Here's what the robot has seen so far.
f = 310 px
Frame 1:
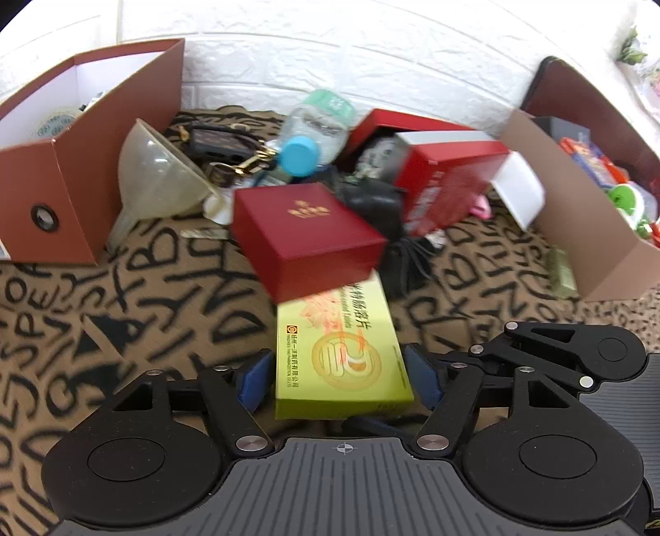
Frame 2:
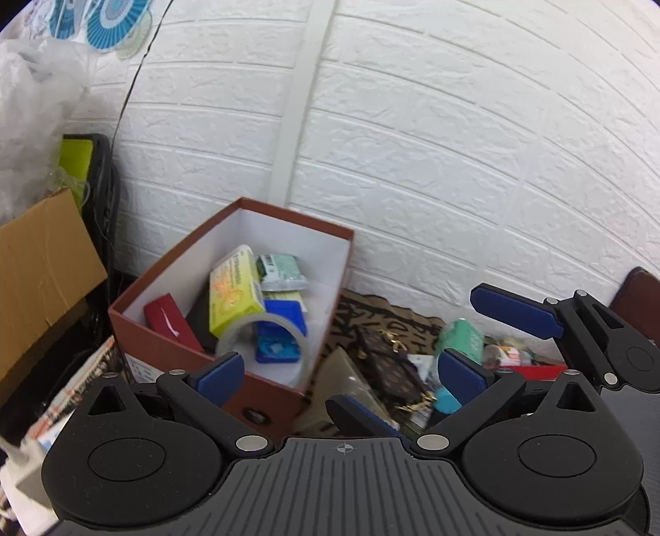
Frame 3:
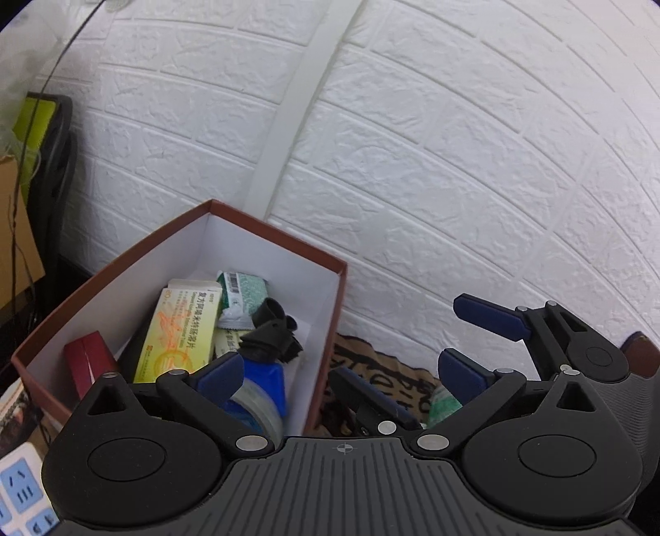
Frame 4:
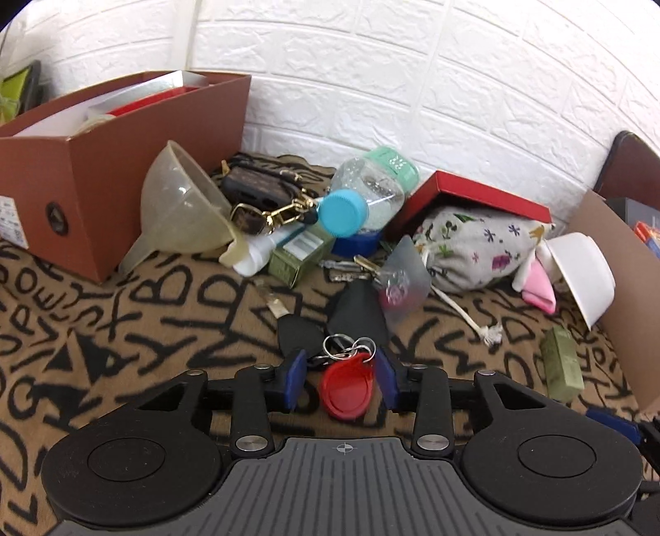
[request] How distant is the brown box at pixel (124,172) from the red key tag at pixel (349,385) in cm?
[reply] 19.0
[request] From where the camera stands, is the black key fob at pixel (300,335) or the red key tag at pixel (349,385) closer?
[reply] red key tag
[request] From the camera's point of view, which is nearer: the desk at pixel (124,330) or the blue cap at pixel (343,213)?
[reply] desk
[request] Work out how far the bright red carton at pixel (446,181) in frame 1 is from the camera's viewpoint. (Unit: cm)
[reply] 20.5
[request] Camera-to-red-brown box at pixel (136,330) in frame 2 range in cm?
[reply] 20.6
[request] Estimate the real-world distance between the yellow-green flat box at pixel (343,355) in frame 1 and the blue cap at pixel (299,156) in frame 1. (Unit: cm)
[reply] 15.2
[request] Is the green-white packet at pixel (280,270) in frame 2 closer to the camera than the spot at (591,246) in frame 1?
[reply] no
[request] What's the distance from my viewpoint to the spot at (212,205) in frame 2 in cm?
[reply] 48.1
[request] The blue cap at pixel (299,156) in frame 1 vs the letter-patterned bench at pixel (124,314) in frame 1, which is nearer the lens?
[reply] letter-patterned bench
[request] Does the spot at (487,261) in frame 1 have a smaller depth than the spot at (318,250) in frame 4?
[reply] no
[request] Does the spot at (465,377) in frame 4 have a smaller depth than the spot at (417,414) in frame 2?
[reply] yes
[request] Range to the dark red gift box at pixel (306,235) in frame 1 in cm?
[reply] 15.8
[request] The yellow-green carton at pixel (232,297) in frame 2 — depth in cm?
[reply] 32.9
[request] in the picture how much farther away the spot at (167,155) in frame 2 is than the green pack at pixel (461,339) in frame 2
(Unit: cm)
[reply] 8.8
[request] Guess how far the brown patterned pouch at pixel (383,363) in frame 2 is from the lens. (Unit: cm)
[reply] 32.5
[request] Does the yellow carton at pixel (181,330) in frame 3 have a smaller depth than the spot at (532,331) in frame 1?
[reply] no
